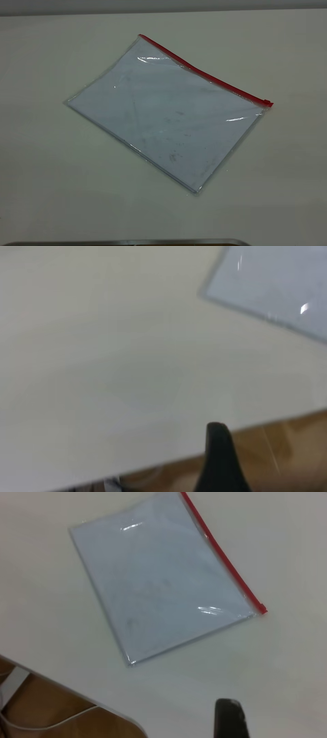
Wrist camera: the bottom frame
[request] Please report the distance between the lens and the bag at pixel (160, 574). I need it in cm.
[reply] Relative to the camera, the bag at pixel (160, 574) sits at a depth of 63.7 cm.
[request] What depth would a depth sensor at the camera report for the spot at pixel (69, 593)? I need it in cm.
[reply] The spot at pixel (69, 593) sits 62.0 cm from the camera.
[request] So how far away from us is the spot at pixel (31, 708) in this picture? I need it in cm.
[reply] The image puts the spot at pixel (31, 708) at a depth of 130.0 cm.
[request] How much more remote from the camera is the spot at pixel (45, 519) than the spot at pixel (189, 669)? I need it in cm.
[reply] Behind the spot at pixel (189, 669), at a greater camera distance, sits the spot at pixel (45, 519), by 16.9 cm.
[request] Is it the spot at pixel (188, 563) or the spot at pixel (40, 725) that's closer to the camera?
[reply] When the spot at pixel (188, 563) and the spot at pixel (40, 725) are compared by distance to the camera, the closer is the spot at pixel (188, 563).
